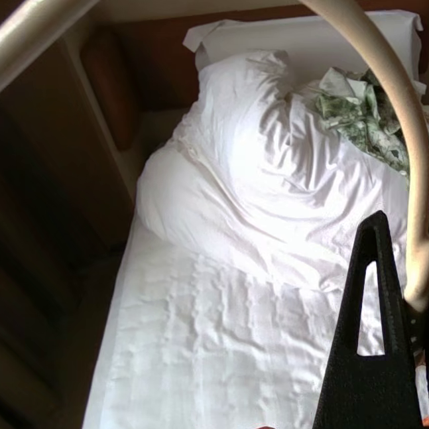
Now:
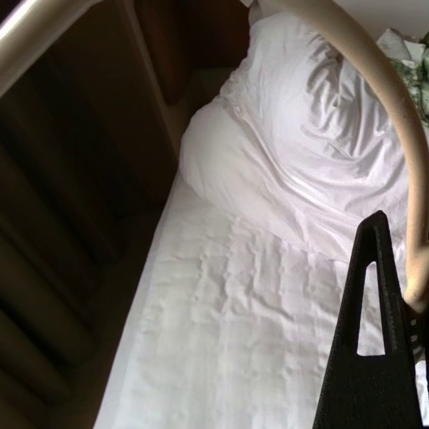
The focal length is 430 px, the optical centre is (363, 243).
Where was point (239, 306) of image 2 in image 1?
[210, 343]
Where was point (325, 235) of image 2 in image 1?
[288, 265]
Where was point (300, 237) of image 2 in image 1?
[264, 269]
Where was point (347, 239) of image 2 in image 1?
[310, 268]
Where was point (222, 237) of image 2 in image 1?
[186, 276]
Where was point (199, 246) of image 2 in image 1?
[164, 287]
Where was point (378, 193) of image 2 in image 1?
[335, 222]
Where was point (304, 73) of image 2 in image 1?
[256, 115]
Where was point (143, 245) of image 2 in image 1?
[101, 292]
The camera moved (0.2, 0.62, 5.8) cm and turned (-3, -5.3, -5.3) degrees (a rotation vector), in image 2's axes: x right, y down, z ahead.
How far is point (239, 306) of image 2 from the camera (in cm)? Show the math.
In image 1: (210, 343)
Lens distortion: small
Without the rotation = (210, 343) rotated by (3, 5.3, 5.3) degrees = (248, 305)
Shift in x = 248 - 239 = 9 px, too small to triangulate
Depth ~ 94.9 cm
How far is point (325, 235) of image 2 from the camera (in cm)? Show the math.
In image 1: (288, 265)
Lens distortion: small
Without the rotation = (288, 265) rotated by (3, 5.3, 5.3) degrees = (328, 237)
Shift in x = 328 - 325 = 3 px, too small to triangulate
Depth ~ 101.9 cm
